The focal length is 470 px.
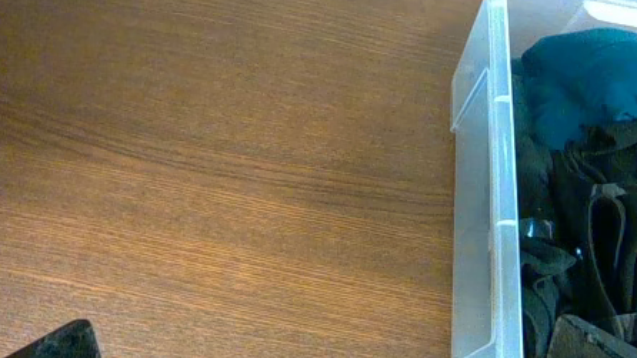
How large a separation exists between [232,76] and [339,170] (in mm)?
136

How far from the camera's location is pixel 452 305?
358 mm

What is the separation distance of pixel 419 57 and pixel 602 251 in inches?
10.73

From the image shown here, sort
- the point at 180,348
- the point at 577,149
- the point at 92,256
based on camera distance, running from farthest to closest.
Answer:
the point at 92,256
the point at 180,348
the point at 577,149

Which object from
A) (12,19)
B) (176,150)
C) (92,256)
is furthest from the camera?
(12,19)

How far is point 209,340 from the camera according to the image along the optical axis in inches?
13.09

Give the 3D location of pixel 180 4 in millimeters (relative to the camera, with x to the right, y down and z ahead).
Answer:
(-137, -174, 465)

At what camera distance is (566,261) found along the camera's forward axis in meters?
0.237

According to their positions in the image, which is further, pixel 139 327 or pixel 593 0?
pixel 593 0

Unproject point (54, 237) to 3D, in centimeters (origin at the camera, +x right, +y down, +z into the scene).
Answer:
(-20.0, 4.5, 35.4)

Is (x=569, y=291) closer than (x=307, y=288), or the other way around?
(x=569, y=291)

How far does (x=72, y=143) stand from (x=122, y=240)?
0.326ft

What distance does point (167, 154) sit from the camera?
15.44 inches

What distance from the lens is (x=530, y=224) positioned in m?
0.272

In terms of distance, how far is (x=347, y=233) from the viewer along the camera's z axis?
1.233ft

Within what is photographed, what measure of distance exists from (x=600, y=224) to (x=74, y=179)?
1.228ft

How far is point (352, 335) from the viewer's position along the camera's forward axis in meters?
0.342

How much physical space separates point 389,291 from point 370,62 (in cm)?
22.4

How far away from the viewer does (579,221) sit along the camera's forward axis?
0.847 feet

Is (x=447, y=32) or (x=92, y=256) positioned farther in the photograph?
(x=447, y=32)

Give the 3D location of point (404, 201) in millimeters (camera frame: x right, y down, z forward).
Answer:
(73, 19, 392)

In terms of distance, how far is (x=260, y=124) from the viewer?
0.413m

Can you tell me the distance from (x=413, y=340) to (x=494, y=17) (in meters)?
0.238
